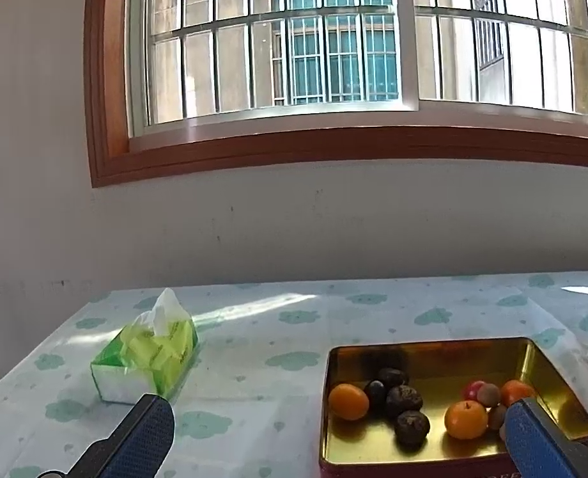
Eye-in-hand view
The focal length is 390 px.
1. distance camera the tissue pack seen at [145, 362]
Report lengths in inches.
around 16.0 in
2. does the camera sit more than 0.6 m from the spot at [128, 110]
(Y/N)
Y
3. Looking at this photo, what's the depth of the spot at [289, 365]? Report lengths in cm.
around 47.4 cm
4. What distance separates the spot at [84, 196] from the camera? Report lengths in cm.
around 90.9 cm
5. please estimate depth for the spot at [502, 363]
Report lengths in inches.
around 15.4 in
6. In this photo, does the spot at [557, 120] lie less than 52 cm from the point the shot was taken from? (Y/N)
N
